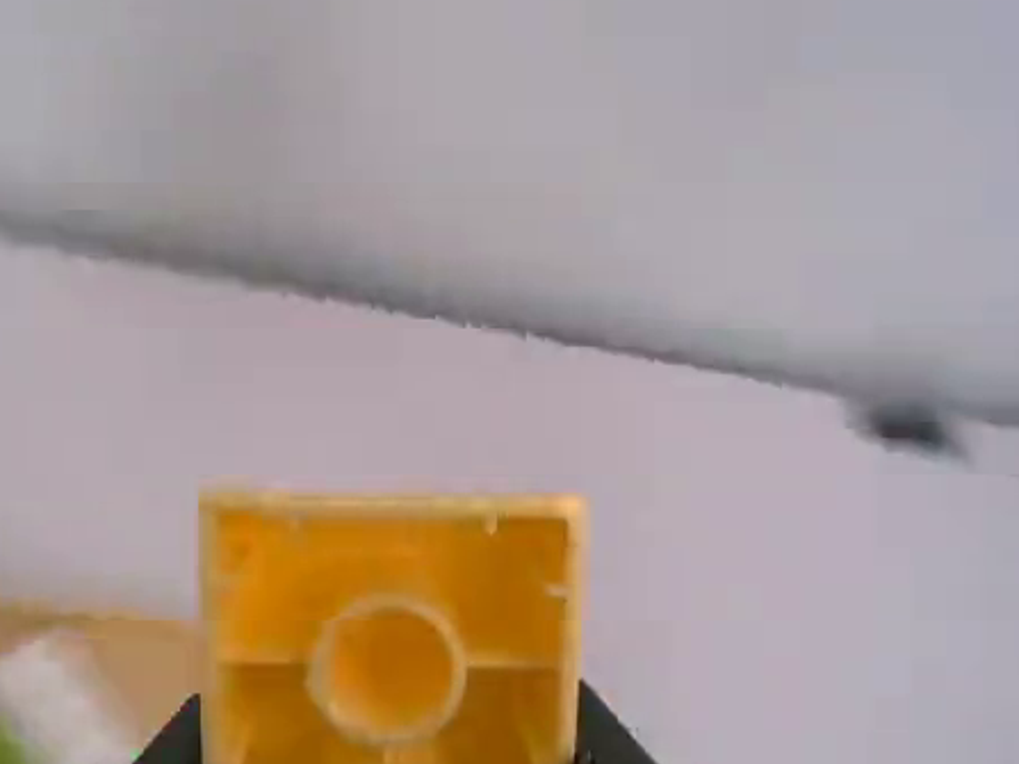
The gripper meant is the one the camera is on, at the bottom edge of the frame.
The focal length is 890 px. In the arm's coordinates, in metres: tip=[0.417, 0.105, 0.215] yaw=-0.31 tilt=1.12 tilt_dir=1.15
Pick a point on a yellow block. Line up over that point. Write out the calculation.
Yellow block: at (386, 539)
Where the gripper would land: (386, 733)
Offset right in the image ≈ -0.007 m
Offset up in the image ≈ 0.005 m
Image right, in the arm's axes = (cos(yaw), sin(yaw)) = (cos(-0.31), sin(-0.31)) = (0.952, -0.305)
Image up, in the arm's axes = (-sin(yaw), cos(yaw)) = (0.305, 0.952)
Move = offset right × image right + offset up × image up = -0.007 × (0.952, -0.305) + 0.005 × (0.305, 0.952) = (-0.005, 0.007) m
Goal = tip + move = (0.417, 0.105) + (-0.005, 0.007) = (0.412, 0.112) m
Distance to move = √((-0.005)² + 0.007²) = 0.009 m
Lined up to begin with (within 0.02 m)? 0.009 < 0.02, so yes
